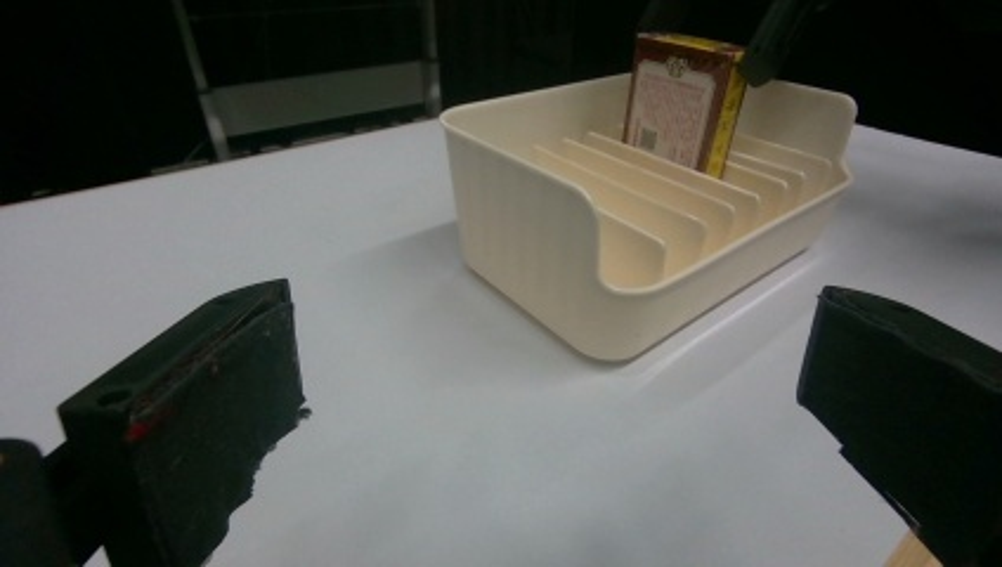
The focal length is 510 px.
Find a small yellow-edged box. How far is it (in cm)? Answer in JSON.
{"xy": [686, 86], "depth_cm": 28.7}
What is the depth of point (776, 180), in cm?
27.9
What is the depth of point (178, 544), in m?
0.062
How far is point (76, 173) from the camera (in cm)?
138.5
